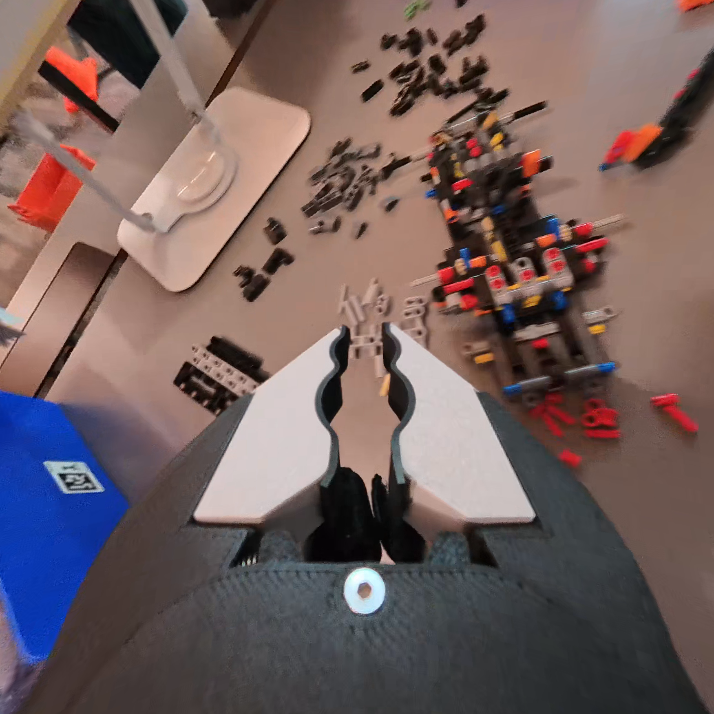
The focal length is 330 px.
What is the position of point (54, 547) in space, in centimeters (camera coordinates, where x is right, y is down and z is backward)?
(-18.2, 11.5, -20.2)

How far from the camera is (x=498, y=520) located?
61mm

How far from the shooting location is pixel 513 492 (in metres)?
0.07

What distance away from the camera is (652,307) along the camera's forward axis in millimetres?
183

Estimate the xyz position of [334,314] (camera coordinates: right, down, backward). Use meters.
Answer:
(-0.017, -0.033, -0.261)

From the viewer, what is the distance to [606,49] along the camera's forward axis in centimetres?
23.8

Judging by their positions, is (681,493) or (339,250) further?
(339,250)

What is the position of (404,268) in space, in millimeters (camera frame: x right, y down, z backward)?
(37, -66, -250)

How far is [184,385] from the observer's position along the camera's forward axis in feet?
0.94

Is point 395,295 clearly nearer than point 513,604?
No

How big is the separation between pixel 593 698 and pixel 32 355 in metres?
0.55

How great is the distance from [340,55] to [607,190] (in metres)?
0.30

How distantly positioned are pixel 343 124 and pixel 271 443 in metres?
0.34

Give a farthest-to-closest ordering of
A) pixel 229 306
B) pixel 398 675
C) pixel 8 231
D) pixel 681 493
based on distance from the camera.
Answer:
pixel 8 231 > pixel 229 306 > pixel 681 493 > pixel 398 675

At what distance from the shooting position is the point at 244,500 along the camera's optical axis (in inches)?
2.61

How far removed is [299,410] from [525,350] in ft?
0.51

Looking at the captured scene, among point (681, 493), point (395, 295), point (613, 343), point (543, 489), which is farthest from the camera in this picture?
point (395, 295)

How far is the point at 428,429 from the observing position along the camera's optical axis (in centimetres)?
8.1

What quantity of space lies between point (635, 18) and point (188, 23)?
1.831 ft

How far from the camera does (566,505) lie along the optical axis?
6.3cm

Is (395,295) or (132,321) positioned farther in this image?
(132,321)

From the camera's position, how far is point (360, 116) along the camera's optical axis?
311 mm
